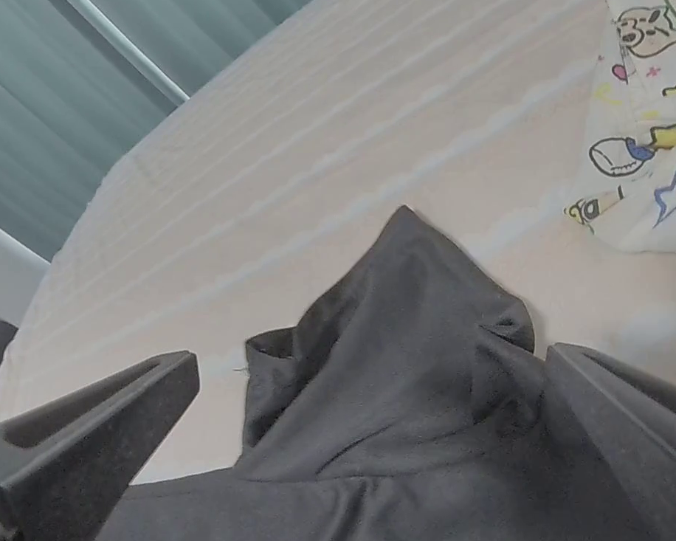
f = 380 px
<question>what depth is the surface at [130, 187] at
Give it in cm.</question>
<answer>81.9 cm</answer>
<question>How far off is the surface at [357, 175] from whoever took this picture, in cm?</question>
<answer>28.7 cm</answer>
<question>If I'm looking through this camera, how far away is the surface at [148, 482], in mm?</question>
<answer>257 mm</answer>
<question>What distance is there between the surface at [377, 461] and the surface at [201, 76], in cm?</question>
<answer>145.4 cm</answer>
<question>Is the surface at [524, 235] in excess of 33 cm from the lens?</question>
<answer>nope</answer>
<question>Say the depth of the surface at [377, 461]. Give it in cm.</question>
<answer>15.8 cm</answer>
